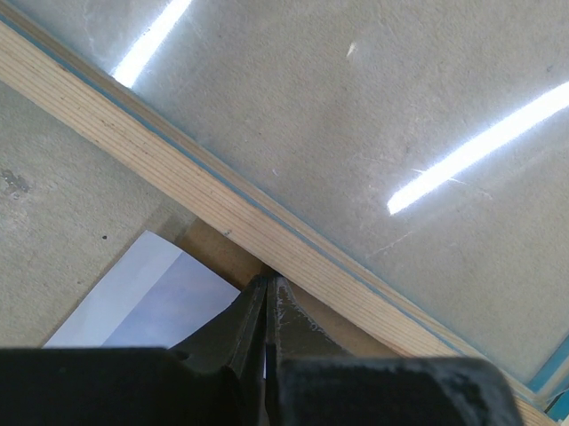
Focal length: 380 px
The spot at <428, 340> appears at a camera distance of 15 cm.
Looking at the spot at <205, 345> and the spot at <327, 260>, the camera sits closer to the spot at <205, 345>.
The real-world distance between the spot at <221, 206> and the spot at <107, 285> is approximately 5 cm.
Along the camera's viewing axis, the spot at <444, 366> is 3 cm out.
